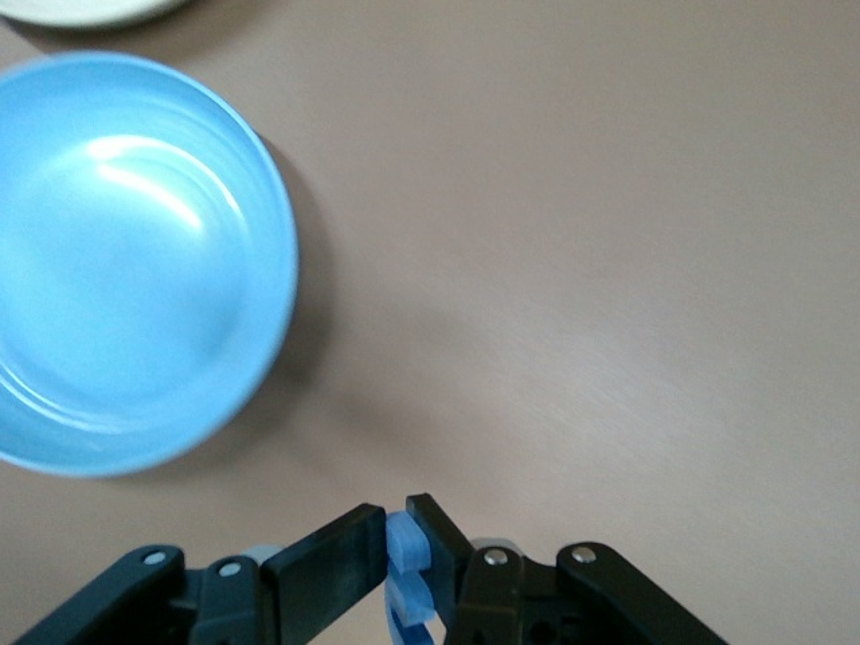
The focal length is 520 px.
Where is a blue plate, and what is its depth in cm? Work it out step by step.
Pixel: (151, 254)
Edges: (149, 62), (149, 465)
Span in pixels = 465 - 62 = 403 px
Physical span: about 18.9 cm
Distance = focal length * physical span / span in pixels = 520 * 18.9 / 403 = 24.4 cm
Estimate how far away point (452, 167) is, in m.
0.26
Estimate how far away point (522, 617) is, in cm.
9.7
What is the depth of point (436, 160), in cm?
26.2
